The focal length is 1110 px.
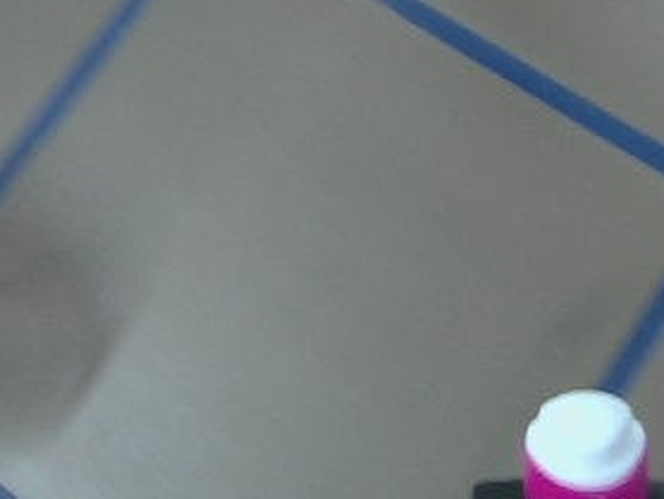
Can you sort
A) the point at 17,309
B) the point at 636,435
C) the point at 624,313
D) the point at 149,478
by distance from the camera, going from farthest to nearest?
the point at 17,309, the point at 149,478, the point at 624,313, the point at 636,435

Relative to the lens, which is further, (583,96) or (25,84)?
(25,84)

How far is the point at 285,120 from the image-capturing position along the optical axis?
44.1cm

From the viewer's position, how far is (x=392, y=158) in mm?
426

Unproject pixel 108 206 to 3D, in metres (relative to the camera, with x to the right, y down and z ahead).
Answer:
(-0.086, -0.017, 0.453)

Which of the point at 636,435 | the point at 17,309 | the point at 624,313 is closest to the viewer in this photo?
the point at 636,435

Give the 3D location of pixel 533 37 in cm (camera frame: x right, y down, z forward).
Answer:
(7.8, -8.2, 42.2)

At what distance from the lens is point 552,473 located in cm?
13.9

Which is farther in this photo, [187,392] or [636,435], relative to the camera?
[187,392]

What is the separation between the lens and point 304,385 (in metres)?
0.418

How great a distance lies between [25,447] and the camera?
1.446 ft

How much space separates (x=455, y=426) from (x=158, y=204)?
0.475 feet

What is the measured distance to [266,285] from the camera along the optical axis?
1.408 feet

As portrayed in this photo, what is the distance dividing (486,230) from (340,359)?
71 millimetres

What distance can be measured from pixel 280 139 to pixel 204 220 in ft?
0.140

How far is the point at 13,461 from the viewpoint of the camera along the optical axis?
1.446 ft

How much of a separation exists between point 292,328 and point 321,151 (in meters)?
0.069

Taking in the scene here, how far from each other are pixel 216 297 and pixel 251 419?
4.8 centimetres

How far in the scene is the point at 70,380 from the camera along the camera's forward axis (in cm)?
44.2

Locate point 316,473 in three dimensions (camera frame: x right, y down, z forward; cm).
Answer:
(-0.5, 8.0, 41.0)

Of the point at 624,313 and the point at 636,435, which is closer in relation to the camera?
the point at 636,435

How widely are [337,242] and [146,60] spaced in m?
0.113

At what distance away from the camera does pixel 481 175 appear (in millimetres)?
416
